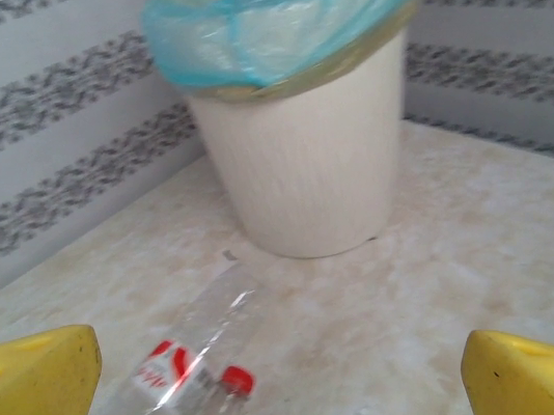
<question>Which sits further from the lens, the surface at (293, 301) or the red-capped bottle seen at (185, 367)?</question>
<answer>the surface at (293, 301)</answer>
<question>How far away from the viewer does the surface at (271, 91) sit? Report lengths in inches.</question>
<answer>approximately 13.1 in</answer>
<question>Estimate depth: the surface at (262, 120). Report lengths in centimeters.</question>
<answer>approximately 36.0 cm</answer>
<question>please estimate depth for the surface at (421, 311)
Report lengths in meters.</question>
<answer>approximately 0.419 m</answer>
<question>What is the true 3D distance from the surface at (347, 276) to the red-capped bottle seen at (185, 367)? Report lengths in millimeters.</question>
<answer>approximately 207 mm</answer>
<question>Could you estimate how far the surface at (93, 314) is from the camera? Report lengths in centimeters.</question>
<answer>approximately 50.8 cm</answer>
